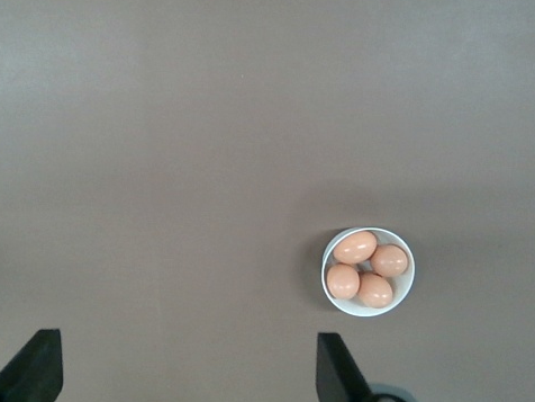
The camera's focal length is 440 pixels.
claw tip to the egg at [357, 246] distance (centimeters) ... 42.8
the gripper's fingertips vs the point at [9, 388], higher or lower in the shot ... higher
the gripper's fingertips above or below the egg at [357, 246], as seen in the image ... below
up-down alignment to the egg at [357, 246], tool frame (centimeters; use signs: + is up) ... -6.4
